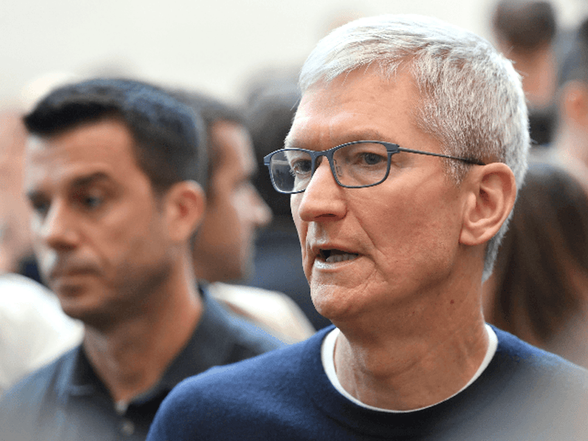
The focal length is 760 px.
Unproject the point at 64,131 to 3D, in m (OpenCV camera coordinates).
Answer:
(-0.77, -0.30, 2.53)

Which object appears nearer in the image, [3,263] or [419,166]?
[419,166]

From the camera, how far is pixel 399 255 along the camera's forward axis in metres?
1.57

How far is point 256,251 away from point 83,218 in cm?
150

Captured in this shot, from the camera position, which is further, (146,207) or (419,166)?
(146,207)

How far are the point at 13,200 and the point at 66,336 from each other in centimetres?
139

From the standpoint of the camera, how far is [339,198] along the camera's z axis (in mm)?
1578

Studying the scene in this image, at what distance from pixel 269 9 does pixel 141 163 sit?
6020mm

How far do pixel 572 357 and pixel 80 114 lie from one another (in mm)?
1726

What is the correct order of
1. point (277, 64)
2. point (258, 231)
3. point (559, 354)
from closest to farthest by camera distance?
point (559, 354)
point (258, 231)
point (277, 64)

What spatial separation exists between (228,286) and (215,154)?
618 mm

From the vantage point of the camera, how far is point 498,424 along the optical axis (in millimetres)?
1582

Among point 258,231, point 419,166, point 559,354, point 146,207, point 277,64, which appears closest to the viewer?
point 419,166

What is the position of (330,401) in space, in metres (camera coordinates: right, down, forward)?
(0.08, 0.40, 1.67)

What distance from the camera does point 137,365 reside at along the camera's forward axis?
2506mm

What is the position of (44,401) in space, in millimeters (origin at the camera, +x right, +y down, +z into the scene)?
(-829, 601, 2518)

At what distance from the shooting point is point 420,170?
1.57 metres

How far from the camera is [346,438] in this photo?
5.26ft

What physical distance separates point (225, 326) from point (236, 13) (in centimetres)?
619

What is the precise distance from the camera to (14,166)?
4.20 m

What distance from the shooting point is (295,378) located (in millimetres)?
1750

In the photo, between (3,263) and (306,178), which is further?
(3,263)

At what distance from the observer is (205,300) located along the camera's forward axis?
105 inches
